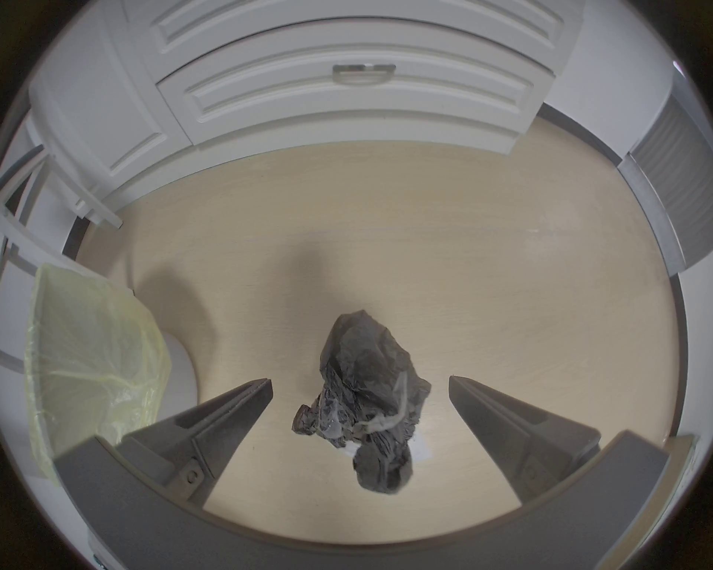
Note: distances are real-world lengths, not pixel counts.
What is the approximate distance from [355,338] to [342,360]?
1.3cm

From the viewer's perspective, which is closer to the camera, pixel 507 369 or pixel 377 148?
pixel 507 369

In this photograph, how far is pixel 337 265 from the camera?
0.279 m

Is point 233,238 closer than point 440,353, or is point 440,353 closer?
point 440,353

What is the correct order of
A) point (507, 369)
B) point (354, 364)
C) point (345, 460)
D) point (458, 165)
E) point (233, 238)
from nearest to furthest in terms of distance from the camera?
point (354, 364)
point (345, 460)
point (507, 369)
point (233, 238)
point (458, 165)

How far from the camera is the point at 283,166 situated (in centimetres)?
36.2

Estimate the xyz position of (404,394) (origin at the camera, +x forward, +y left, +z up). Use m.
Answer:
(0.092, -0.026, -0.058)

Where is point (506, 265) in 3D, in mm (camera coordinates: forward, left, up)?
(272, -251, 33)

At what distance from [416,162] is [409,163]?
0.018 meters

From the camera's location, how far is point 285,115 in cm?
29.8

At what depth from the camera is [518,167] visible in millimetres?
368

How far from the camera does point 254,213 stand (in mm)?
321

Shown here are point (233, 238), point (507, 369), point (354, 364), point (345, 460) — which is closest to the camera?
point (354, 364)

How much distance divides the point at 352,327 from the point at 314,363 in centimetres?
17.4

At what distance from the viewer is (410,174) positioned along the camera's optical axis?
0.343 meters

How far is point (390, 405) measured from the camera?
86 millimetres

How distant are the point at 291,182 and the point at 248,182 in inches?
4.14

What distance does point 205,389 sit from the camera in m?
0.220

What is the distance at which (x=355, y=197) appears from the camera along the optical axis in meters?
0.323

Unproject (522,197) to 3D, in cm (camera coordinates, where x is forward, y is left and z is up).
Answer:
(32.8, -37.5, 19.9)

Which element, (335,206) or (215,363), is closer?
(215,363)

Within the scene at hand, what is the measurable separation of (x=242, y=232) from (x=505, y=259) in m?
0.461

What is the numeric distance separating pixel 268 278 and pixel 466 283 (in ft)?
0.978
